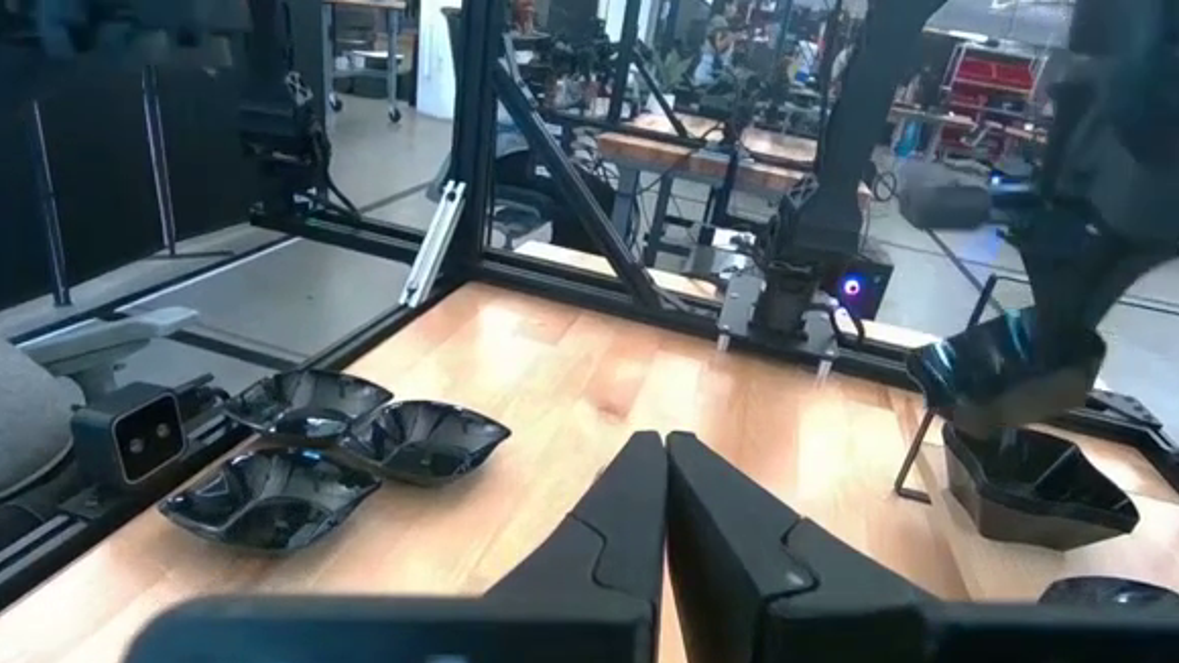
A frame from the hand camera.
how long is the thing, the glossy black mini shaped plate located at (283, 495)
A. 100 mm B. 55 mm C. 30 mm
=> A.
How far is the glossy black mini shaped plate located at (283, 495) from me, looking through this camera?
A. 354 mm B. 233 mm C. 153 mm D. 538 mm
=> A.
